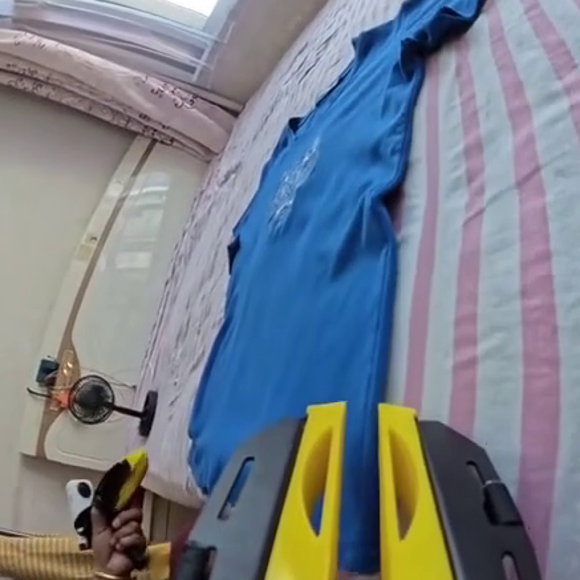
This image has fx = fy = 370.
depth of the point at (390, 343) = 11.7 in
depth reading for the point at (37, 347) = 96.7 in
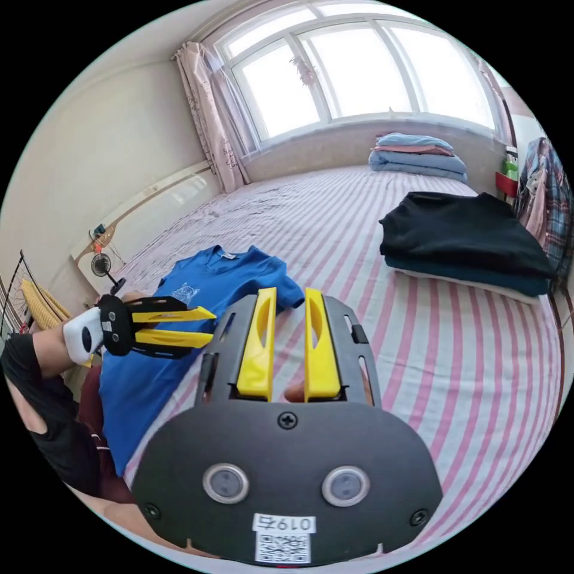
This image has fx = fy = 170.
depth of the point at (152, 191) = 72.6 in
depth reading for the point at (186, 365) = 14.6 in
